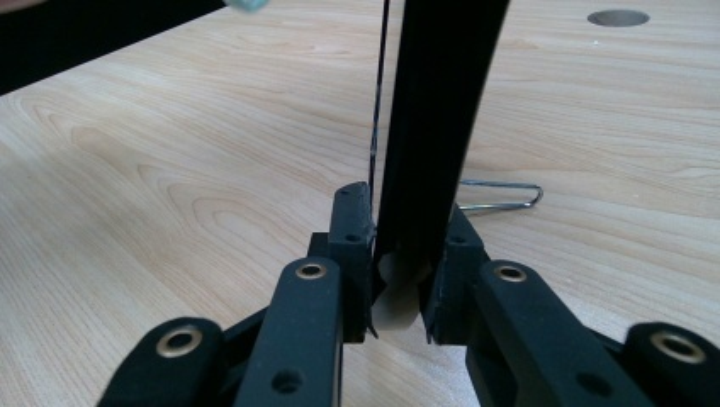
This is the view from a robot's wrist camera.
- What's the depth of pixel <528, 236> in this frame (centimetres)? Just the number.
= 17.1
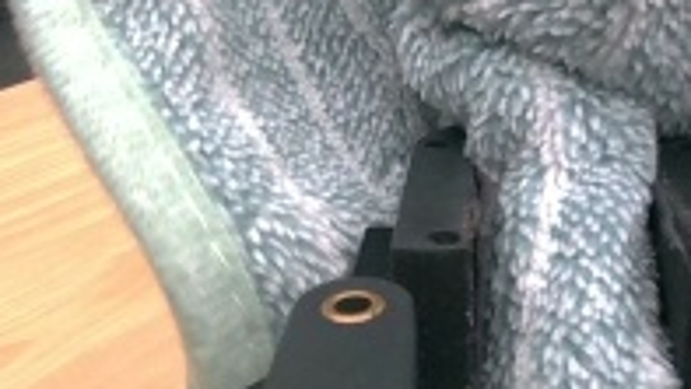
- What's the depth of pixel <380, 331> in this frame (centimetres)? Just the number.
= 6.9
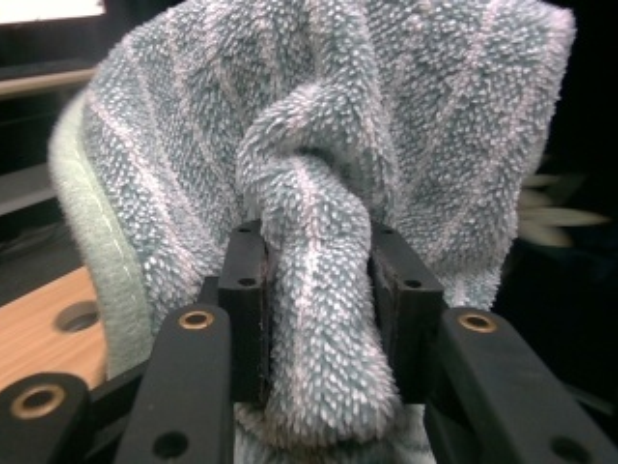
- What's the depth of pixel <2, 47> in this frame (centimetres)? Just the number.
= 142.8
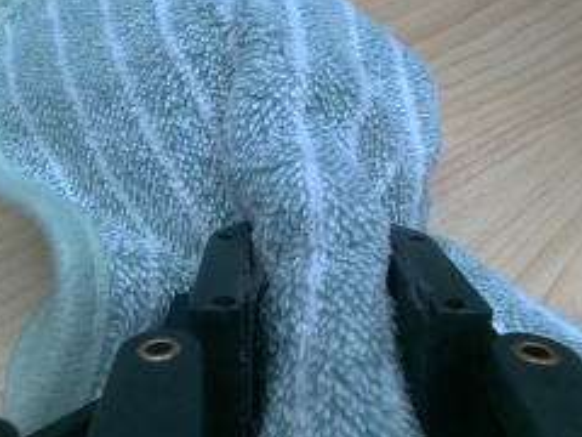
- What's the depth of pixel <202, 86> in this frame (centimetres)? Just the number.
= 12.2
